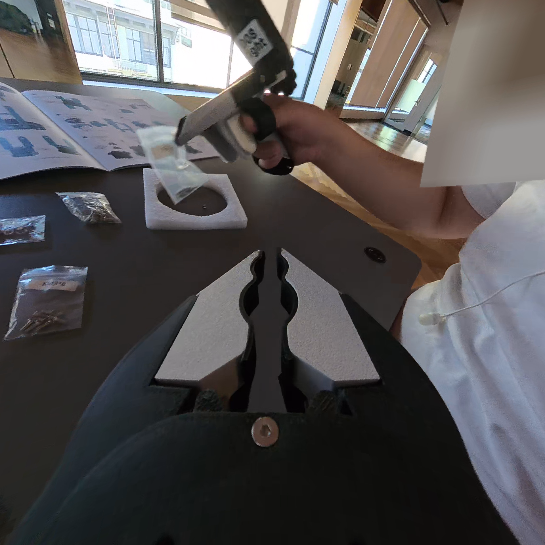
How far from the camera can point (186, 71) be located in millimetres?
3362

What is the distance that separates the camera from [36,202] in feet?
0.778

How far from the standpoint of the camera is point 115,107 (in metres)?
0.459

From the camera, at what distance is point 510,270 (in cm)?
20.5

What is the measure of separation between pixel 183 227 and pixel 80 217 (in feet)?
0.321

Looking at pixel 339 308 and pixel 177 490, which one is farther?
pixel 339 308

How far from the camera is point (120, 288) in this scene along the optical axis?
0.647ft

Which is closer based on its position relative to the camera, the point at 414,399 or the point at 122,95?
the point at 414,399

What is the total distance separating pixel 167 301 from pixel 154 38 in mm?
4231

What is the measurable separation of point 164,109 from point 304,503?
682 mm

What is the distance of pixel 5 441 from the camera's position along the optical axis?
121mm

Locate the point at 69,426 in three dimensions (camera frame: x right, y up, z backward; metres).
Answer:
(-0.116, -0.088, -0.131)

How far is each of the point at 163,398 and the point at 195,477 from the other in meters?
0.023

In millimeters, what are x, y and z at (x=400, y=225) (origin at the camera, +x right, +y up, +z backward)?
(197, 72, -351)

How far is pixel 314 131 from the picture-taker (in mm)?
278

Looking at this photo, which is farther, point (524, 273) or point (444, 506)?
point (524, 273)

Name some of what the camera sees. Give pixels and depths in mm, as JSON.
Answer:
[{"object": "white shirt", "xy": [471, 368], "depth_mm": 199}, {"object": "tiny dark screw", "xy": [204, 206], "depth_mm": 309}, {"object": "open booklet", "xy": [73, 127], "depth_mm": 355}, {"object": "white foam square", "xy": [176, 215], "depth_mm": 263}, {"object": "dark table", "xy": [309, 236], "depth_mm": 331}]

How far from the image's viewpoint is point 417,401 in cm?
5.9
